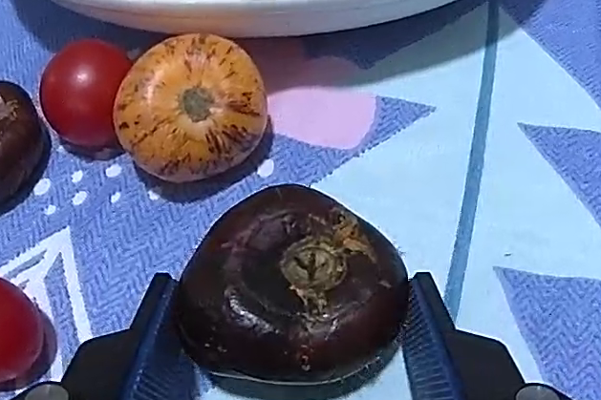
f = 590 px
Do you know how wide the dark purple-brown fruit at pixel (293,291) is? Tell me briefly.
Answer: The dark purple-brown fruit at pixel (293,291) has a width of 1.6 in.
